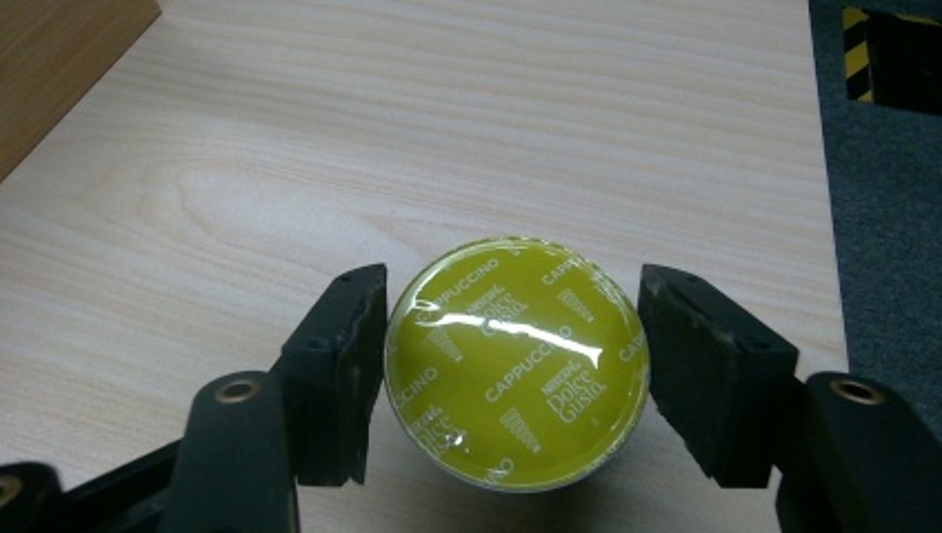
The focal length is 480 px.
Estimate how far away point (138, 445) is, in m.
0.12
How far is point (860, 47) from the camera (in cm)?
115.0
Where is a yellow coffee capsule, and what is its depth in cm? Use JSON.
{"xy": [518, 345], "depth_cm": 8.4}
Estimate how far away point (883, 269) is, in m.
0.86
